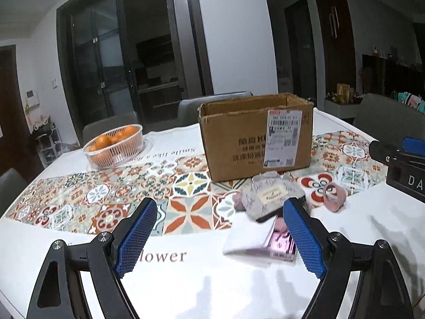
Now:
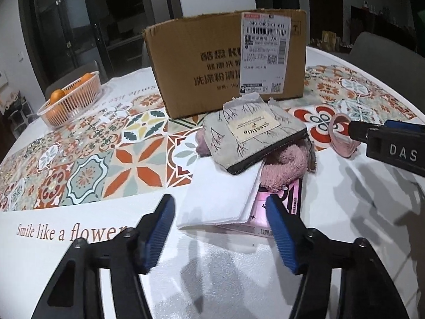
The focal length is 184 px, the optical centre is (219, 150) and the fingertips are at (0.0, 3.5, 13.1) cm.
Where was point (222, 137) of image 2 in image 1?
[253, 201]
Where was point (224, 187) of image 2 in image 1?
[254, 230]
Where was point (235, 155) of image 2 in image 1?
[261, 212]
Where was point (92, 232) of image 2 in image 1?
[156, 255]
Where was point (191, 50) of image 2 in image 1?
[232, 136]
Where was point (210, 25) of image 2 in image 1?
[246, 119]
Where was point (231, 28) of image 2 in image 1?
[260, 121]
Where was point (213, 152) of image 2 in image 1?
[248, 210]
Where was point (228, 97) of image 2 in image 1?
[256, 170]
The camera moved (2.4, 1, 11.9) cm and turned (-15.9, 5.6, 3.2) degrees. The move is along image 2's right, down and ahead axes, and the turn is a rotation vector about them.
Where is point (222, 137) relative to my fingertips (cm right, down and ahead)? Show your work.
Same point in image 1: (253, 201)
Lens distortion: too large to triangulate
Depth: about 17.1 cm
Right of the camera = (x - centre x) * depth / focal length = (222 - 219) * 17.1 / 184 = 0.3 cm
Down from the camera = (y - centre y) * depth / focal length = (137 - 150) * 17.1 / 184 = -1.2 cm
Offset = (right, down, depth) - fingertips = (0.3, -1.2, 17.1) - (0.0, 3.5, 13.1) = (0.3, -4.7, 4.0) cm
Between the fingers? no
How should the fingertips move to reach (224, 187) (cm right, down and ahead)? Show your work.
Same point in image 1: (254, 230)
Lens distortion: too large to triangulate
Depth: about 14.5 cm
Right of the camera = (x - centre x) * depth / focal length = (224 - 219) * 14.5 / 184 = 0.4 cm
Down from the camera = (y - centre y) * depth / focal length = (187 - 150) * 14.5 / 184 = 2.9 cm
Offset = (right, down, depth) - fingertips = (0.4, 2.9, 14.5) - (0.0, 3.5, 13.1) = (0.4, -0.6, 1.4) cm
Between the fingers? no
